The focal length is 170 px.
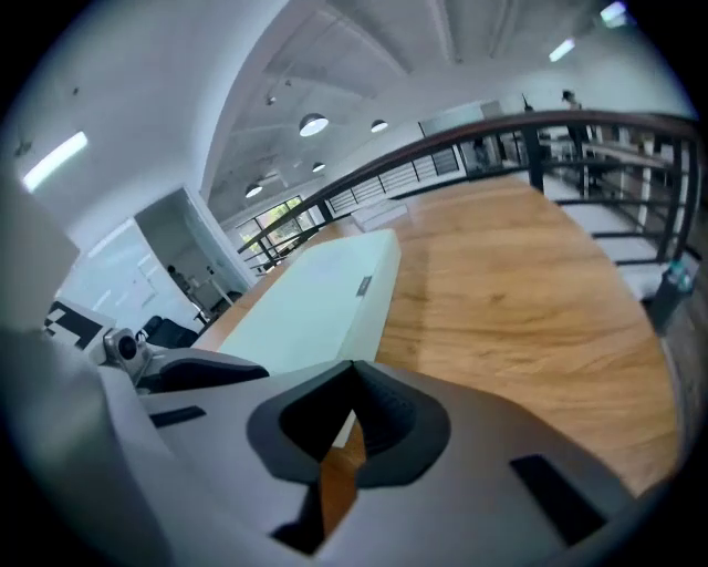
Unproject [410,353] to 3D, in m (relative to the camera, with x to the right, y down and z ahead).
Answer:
(0.064, 0.085, 0.176)

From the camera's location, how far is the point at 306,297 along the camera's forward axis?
9.42 inches

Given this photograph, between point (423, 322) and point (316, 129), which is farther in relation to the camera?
point (316, 129)

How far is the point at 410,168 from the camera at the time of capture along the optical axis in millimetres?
5746

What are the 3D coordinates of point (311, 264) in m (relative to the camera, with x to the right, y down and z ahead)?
(-0.089, -0.031, 0.334)

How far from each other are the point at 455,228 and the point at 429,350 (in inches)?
11.76

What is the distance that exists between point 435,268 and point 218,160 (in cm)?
274.2

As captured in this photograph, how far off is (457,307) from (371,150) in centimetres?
792.7

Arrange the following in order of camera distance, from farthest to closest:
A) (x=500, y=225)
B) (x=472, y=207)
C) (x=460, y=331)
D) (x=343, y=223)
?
(x=343, y=223), (x=472, y=207), (x=500, y=225), (x=460, y=331)

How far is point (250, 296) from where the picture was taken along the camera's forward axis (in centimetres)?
59.2

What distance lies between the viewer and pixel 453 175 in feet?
16.283

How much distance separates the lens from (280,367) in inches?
6.01

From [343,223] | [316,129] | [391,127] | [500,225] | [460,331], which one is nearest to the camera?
[460,331]

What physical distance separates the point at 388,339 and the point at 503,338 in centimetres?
13.3

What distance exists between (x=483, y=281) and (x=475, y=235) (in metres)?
0.143

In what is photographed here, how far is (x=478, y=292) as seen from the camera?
0.190m

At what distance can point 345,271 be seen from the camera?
9.74 inches

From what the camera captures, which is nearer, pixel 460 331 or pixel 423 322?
pixel 460 331

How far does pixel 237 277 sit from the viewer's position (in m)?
2.729

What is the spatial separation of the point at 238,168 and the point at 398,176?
5.877 meters

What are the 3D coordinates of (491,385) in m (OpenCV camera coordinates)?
(0.121, 0.095, 0.108)

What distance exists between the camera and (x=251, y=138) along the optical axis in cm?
316.5

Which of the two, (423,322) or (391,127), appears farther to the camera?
(391,127)
